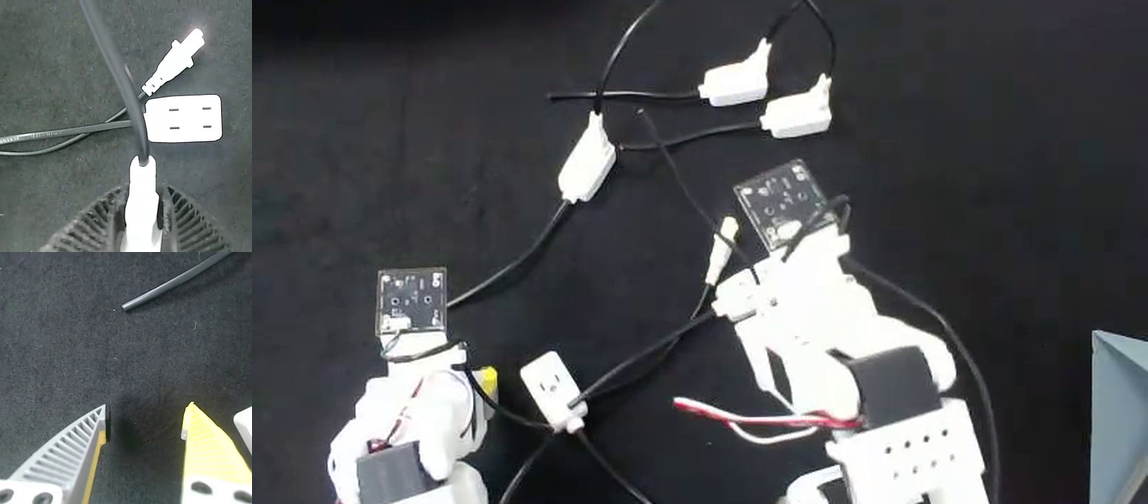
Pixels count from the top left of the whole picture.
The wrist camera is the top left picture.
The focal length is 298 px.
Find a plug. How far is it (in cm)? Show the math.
Position in the image: (141, 218)
Opposite edges: (125, 211), (157, 215)
Size in pixels = sqrt((157 - 125)**2 + (215 - 211)**2) = 32 px
True size ~ 1.3 cm
Distance from the camera = focal length * true size / size in pixels = 298 * 1.3 / 32 = 12.1 cm
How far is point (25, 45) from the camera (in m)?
0.21
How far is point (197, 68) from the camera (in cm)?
21.1
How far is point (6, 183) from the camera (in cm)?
20.5
